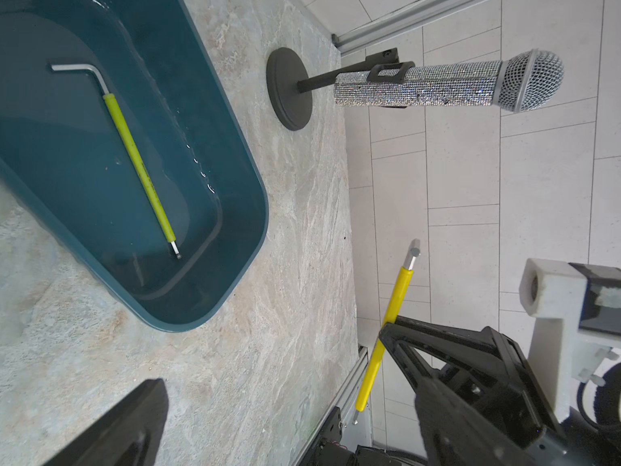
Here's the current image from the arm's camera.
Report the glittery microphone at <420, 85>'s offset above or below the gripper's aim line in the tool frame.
Up: 3.6 in.
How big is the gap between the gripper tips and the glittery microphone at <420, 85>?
About 12.4 in.
